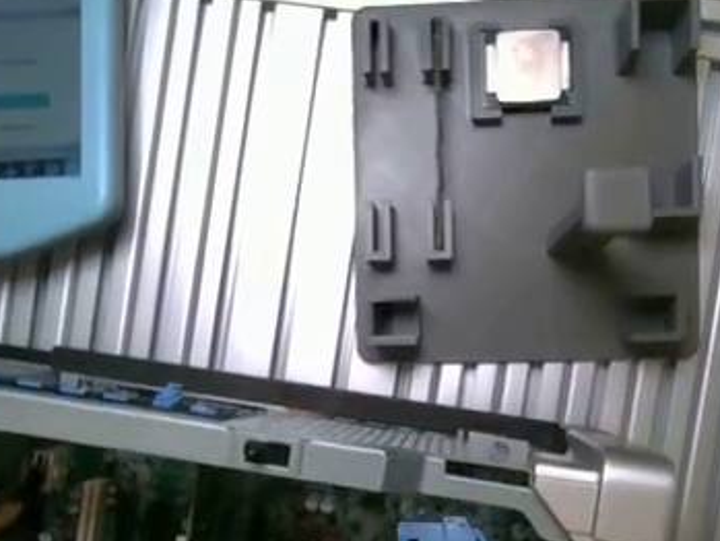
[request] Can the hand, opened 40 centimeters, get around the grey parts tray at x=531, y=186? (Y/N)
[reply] Y.
